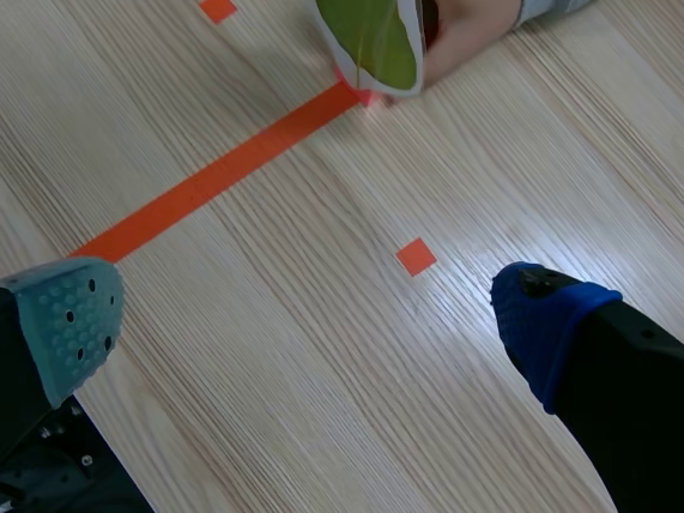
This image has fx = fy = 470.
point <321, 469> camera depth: 27.0 centimeters
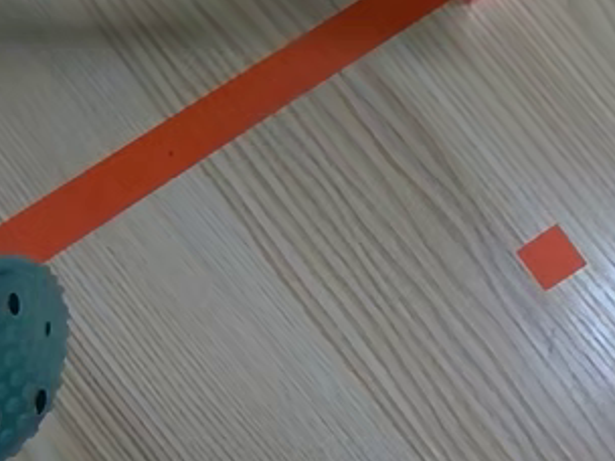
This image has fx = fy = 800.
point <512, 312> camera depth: 28.9 centimeters
